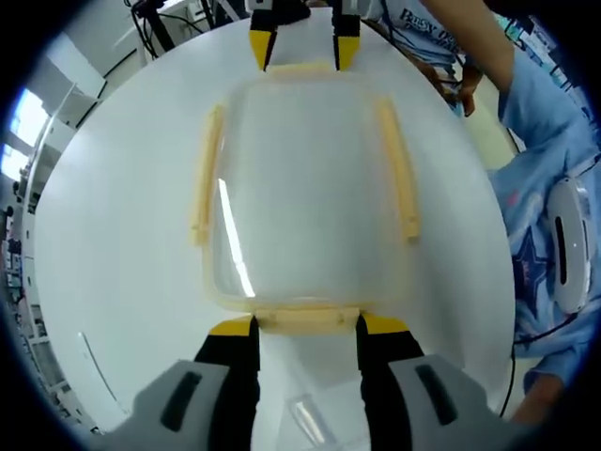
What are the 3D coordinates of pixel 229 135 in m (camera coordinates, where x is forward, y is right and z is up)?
(0.139, -0.060, 0.071)

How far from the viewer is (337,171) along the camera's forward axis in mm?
132

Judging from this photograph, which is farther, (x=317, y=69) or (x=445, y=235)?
(x=317, y=69)

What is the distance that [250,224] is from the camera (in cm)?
12.6

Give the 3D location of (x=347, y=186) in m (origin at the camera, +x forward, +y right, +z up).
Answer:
(0.130, 0.029, 0.025)

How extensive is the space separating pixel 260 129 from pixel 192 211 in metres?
0.081

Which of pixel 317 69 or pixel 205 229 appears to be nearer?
pixel 205 229

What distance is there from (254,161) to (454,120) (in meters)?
0.203

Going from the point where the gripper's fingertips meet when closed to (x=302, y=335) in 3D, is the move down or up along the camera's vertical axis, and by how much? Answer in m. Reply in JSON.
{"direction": "down", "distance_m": 0.021}

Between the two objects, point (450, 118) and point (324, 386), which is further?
point (450, 118)

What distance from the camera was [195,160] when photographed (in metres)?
0.136

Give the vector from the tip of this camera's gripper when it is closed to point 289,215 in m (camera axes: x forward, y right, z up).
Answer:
(0.003, -0.007, 0.056)

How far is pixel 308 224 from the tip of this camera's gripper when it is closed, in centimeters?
5.1

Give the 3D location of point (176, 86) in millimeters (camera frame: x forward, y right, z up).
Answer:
(157, -156, 166)

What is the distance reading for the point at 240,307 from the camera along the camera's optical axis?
4.61 inches

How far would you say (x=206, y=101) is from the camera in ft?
0.485

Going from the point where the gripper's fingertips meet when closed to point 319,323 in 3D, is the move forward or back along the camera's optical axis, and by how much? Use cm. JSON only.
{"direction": "back", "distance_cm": 2.3}

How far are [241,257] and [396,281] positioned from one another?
0.103m

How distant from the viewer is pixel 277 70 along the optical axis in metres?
0.152

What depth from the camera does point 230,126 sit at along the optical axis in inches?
5.54

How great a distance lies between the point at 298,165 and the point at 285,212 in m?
0.034

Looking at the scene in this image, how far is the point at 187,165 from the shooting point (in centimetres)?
13.6

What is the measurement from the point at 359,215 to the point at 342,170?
3.3 centimetres

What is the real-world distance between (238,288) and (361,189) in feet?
0.344

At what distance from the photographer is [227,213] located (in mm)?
128
